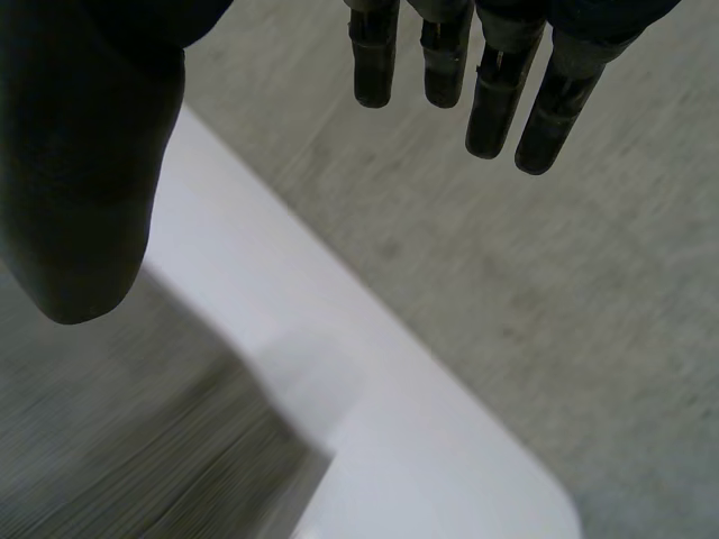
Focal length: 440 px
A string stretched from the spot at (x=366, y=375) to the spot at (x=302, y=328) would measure 94 mm.
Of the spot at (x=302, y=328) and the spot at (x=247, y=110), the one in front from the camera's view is the spot at (x=302, y=328).
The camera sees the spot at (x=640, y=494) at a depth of 589 mm.
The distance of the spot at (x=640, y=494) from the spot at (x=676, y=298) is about 275 mm.
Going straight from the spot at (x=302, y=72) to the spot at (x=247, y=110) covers 112 mm.
